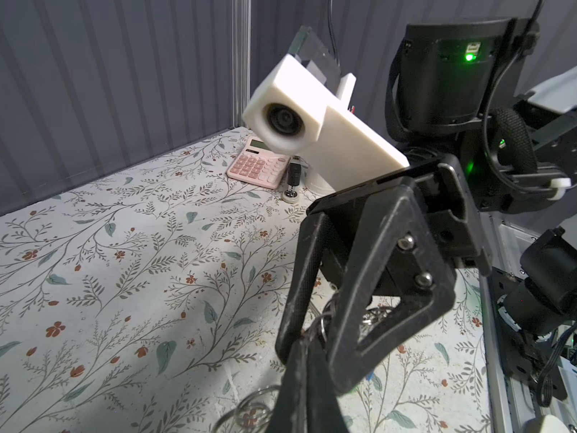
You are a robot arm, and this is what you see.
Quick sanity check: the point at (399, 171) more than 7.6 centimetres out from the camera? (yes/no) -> yes
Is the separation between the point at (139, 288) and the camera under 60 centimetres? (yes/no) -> yes
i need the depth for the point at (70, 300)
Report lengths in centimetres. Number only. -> 31.6
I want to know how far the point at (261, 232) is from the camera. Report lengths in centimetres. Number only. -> 44.4
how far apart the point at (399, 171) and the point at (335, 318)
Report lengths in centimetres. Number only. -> 8.3
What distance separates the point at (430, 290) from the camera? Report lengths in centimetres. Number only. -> 11.8
